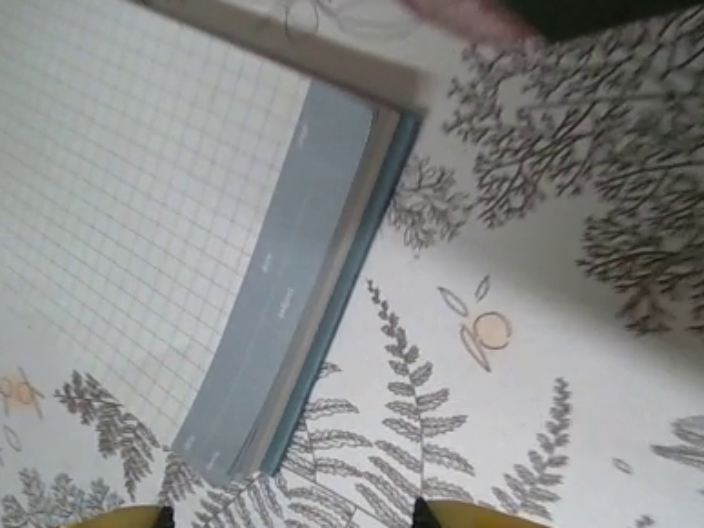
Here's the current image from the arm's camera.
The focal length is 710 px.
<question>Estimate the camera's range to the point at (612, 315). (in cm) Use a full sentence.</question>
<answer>The z-distance from the camera to the point at (612, 315) is 13.3 centimetres.</answer>
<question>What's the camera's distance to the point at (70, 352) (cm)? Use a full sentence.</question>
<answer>In camera coordinates, the point at (70, 352) has a depth of 19.1 centimetres.</answer>
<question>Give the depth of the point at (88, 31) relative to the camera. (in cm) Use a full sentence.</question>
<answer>The scene depth at the point at (88, 31) is 17.4 centimetres.</answer>
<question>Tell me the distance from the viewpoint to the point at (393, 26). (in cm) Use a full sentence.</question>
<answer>In camera coordinates, the point at (393, 26) has a depth of 14.7 centimetres.</answer>
